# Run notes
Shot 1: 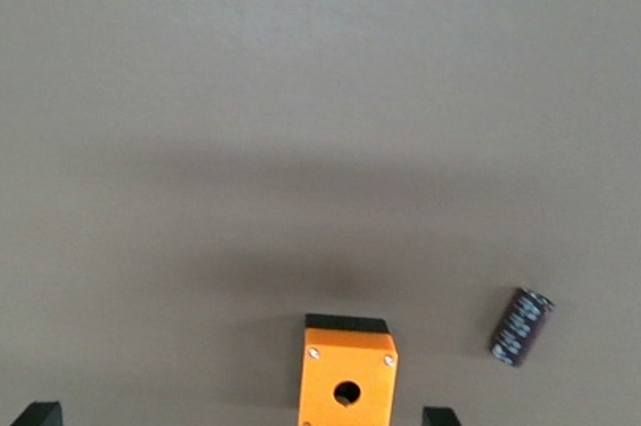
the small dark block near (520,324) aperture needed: 0.031 meters
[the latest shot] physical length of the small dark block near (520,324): 0.063 meters
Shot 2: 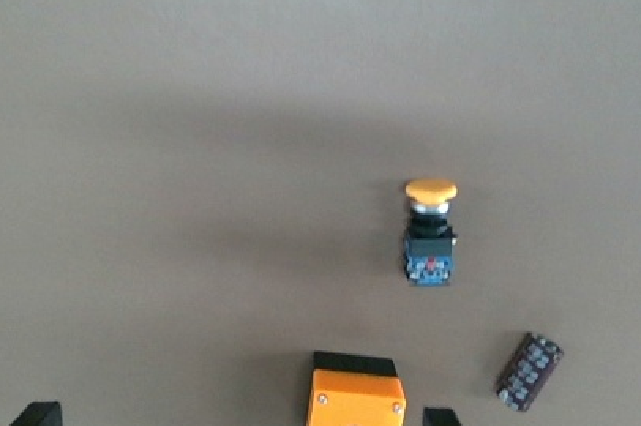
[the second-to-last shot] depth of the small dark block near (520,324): 0.502 meters
